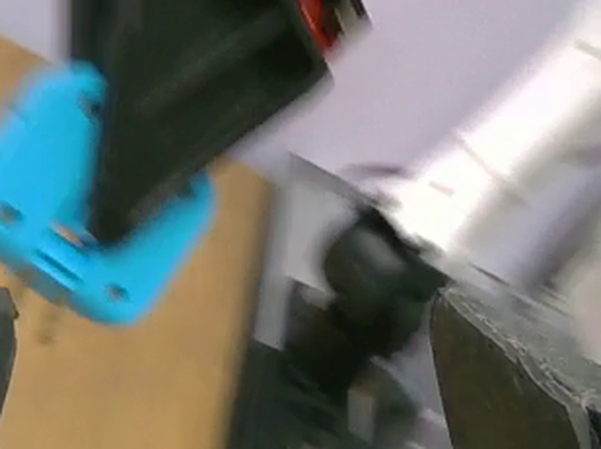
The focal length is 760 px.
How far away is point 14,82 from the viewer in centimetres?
68.1

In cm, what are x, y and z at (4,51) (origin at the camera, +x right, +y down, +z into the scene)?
(-28.6, -16.7, 71.5)

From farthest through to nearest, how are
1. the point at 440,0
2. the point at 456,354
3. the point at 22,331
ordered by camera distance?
1. the point at 440,0
2. the point at 22,331
3. the point at 456,354

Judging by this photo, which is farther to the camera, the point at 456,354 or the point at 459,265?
the point at 459,265

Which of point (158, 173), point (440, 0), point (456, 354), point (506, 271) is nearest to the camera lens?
point (456, 354)

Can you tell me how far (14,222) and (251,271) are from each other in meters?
0.47

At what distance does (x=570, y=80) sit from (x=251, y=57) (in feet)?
1.01

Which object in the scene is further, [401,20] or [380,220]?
[401,20]

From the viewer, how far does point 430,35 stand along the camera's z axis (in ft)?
2.47

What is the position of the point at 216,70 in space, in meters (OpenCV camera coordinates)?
(-0.023, -0.041, 0.204)

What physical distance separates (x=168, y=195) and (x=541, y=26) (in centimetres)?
62.4

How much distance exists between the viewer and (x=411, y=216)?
48.6 centimetres

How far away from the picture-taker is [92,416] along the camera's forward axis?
0.45m

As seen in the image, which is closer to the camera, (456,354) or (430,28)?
(456,354)

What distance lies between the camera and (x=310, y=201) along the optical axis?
800 millimetres

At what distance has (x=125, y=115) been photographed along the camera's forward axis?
7.59 inches

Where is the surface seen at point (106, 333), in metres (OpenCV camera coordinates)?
(-0.131, 0.073, 0.505)

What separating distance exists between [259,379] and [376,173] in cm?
35.7

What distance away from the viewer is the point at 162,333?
535mm

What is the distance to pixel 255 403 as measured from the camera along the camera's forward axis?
52.5 cm

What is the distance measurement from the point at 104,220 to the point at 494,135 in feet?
1.08

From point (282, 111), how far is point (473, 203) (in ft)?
0.93

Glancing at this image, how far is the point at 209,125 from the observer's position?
8.22 inches
